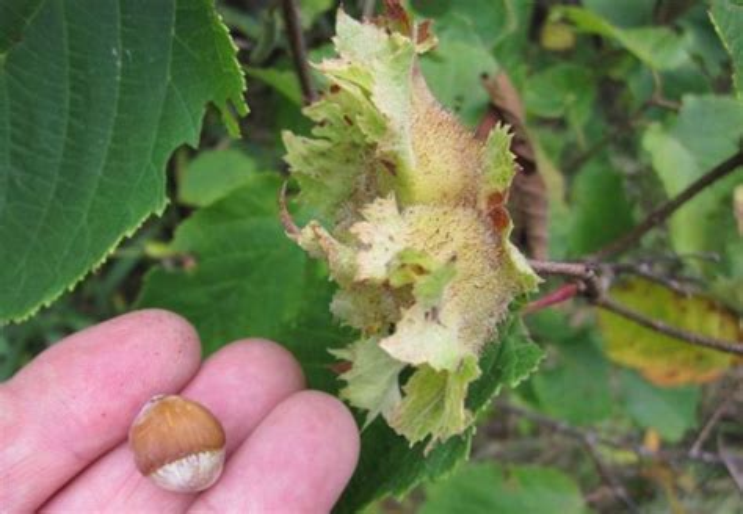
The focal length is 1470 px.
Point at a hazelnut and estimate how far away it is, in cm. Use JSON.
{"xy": [177, 444], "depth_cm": 21.1}
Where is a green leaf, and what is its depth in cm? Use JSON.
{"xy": [248, 279], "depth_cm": 26.2}
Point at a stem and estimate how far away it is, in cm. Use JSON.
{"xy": [563, 268], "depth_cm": 20.0}
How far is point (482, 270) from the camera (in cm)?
19.2
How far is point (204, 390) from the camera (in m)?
0.228
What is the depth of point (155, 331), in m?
0.231
